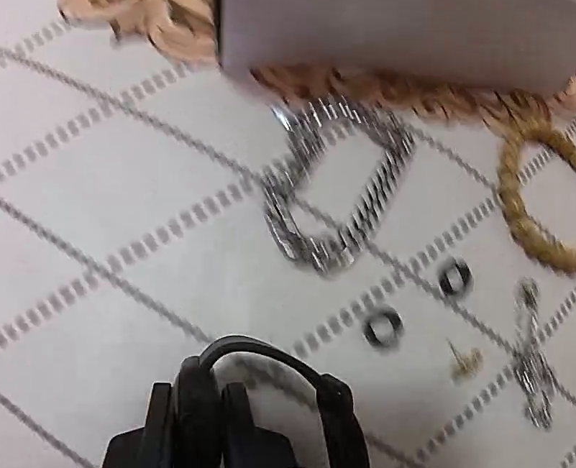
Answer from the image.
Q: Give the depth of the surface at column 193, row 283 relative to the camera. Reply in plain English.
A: The surface at column 193, row 283 sits about 13.9 cm away.
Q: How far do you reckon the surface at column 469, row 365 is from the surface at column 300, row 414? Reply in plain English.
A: I'd say 6.6 cm.
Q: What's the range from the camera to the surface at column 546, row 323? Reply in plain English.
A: Around 16.1 cm.
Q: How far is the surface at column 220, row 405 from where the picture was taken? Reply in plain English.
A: About 9.6 cm from the camera.
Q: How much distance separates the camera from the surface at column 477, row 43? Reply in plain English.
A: It's about 16.3 cm away.
